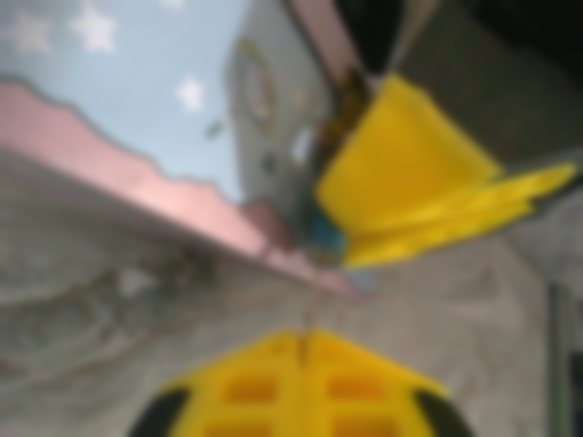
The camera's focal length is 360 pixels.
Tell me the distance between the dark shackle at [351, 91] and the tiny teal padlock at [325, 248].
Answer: 2.2 inches
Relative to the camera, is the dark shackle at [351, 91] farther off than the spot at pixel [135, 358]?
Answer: No
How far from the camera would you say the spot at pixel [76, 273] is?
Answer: 7.4 inches
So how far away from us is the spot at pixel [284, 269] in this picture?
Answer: 4.1 inches
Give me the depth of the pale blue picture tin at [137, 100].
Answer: 2.5 inches
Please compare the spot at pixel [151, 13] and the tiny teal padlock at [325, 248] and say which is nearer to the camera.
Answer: The spot at pixel [151, 13]
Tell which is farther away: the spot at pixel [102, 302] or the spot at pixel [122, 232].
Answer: The spot at pixel [122, 232]
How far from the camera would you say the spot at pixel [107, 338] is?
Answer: 6.9 inches
